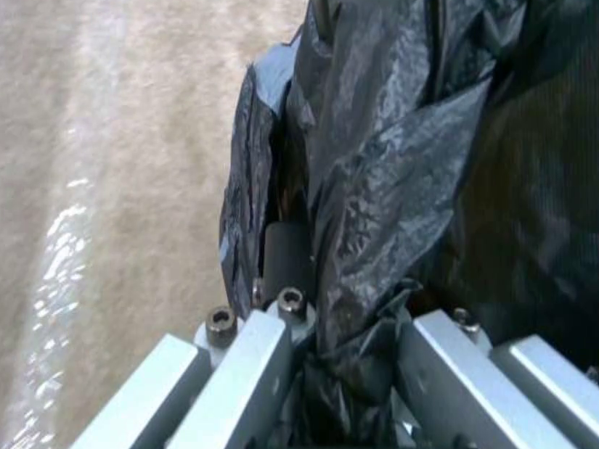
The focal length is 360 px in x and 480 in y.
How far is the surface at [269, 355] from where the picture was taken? 8.2 centimetres.
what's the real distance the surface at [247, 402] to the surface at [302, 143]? About 6.8 centimetres.
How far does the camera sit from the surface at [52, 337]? About 34.6 centimetres.
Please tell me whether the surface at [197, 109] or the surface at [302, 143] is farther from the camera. The more distant is the surface at [197, 109].
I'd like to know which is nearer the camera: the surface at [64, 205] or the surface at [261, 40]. The surface at [64, 205] is closer to the camera.
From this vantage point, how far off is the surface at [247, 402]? Roughly 7.1 centimetres from the viewpoint.
